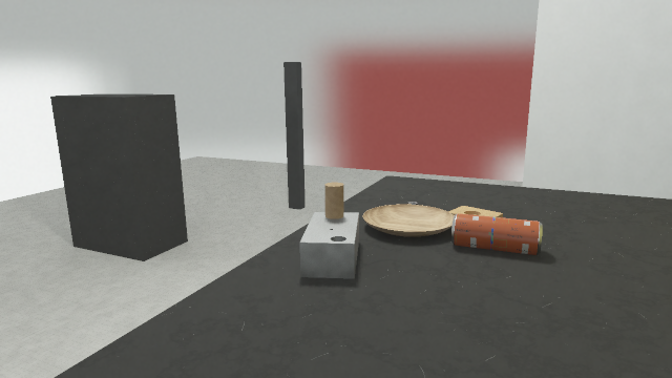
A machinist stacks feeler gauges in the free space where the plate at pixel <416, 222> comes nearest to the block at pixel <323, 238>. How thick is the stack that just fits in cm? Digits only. 3.4
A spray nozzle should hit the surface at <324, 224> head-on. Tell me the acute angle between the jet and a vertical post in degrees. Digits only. 0
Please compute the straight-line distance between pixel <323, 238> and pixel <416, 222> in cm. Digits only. 28.9
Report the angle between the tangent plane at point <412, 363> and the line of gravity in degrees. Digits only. 90
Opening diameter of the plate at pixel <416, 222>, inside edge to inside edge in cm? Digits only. 16.8
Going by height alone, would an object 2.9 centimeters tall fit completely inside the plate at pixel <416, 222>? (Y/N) N.
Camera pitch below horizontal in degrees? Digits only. 14
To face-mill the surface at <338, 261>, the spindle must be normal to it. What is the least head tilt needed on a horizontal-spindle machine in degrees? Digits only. 0
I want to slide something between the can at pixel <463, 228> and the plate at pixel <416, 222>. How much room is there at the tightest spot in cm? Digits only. 1.0
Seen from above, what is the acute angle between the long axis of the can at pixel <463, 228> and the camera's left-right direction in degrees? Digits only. 22
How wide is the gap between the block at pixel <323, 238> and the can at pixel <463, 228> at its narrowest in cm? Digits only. 15.1
